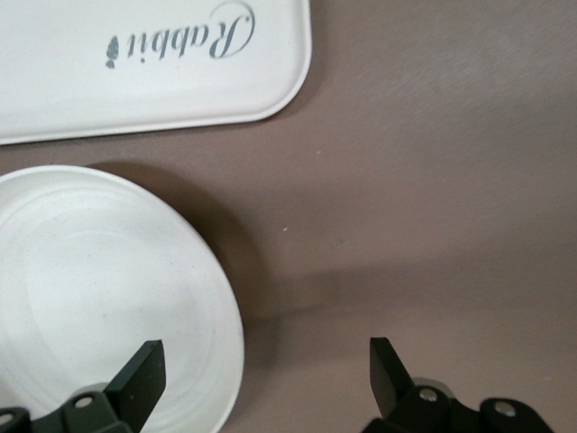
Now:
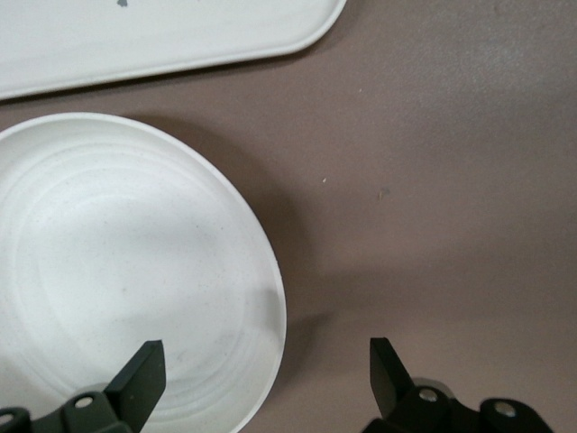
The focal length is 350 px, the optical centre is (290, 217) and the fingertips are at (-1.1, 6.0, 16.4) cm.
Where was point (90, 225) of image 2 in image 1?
[75, 257]
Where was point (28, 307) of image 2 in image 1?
[15, 325]
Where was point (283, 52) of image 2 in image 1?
[250, 119]
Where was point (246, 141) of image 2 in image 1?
[215, 190]
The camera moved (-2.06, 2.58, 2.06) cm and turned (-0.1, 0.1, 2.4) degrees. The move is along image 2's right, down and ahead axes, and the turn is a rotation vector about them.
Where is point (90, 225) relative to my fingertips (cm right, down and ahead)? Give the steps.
Match in image 1: (75, 257)
Lens distortion: small
Corrected for the turn = (75, 257) rotated by (0.1, -0.1, -2.4) degrees = (76, 265)
Parallax in y = 265 - 225 = 40 px
Pixels from centre = 265 - 217 = 48 px
Depth = (focal length * move down - pixels from centre * move ahead) / parallax = (350 * 2.58 - 48 * 2.06) / 40 = (903 - 98.88) / 40 = 804.12 / 40 = 20.1 cm
Right of the camera = (x - centre x) * depth / focal length = (90 - 290) * 20.1 / 350 = -11.5 cm
Down from the camera = (y - centre y) * depth / focal length = (225 - 217) * 20.1 / 350 = 0.5 cm
From the fingertips = (right, down, depth) - fingertips = (-11.5, 0.5, 20.1) - (-1.1, 6.0, 16.4) = (-10.4, -5.5, 3.7) cm
Between the fingers? no
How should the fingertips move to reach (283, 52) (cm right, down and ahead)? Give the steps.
Match in image 1: (250, 119)
Lens distortion: small
Corrected for the turn = (250, 119) rotated by (0.1, -0.1, -2.4) degrees = (245, 120)
Parallax in y = 120 - 52 = 68 px
Pixels from centre = 120 - 217 = -97 px
Depth = (focal length * move down - pixels from centre * move ahead) / parallax = (350 * 2.58 - (-97) * 2.06) / 68 = (903 - (-199.82)) / 68 = 1102.82 / 68 = 16.2 cm
Right of the camera = (x - centre x) * depth / focal length = (283 - 290) * 16.2 / 350 = -0.3 cm
Down from the camera = (y - centre y) * depth / focal length = (52 - 217) * 16.2 / 350 = -7.6 cm
From the fingertips = (right, down, depth) - fingertips = (-0.3, -7.6, 16.2) - (-1.1, 6.0, 16.4) = (0.8, -13.6, -0.2) cm
Between the fingers? no
